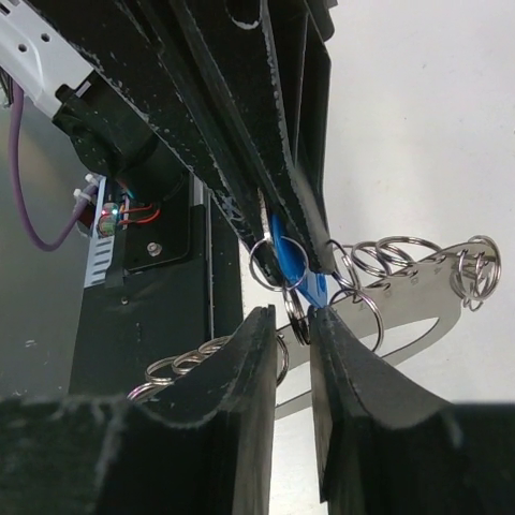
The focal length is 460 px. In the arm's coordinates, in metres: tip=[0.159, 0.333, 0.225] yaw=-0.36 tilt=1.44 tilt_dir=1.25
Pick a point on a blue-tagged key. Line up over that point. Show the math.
Blue-tagged key: pixel (313, 287)
Going straight down, the gripper lands at: (371, 440)
Gap right in the image ≈ 0.007 m (as if seen from straight overhead; perspective puts the point's pixel left of the landing spot)
Gap up in the image ≈ 0.009 m
Image right, in the arm's axes = (cos(yaw), sin(yaw)) = (cos(-0.36), sin(-0.36)) = (0.936, -0.352)
Image up, in the arm's axes = (-sin(yaw), cos(yaw)) = (0.352, 0.936)
Move = gap right × image right + gap up × image up = 0.007 × (0.936, -0.352) + 0.009 × (0.352, 0.936) = (0.010, 0.006) m
New position = tip + move = (0.159, 0.333) + (0.010, 0.006) = (0.169, 0.339) m
Distance to move = √(0.010² + 0.006²) = 0.012 m
Lined up before the move (within 0.02 m)? 0.012 < 0.02, so yes
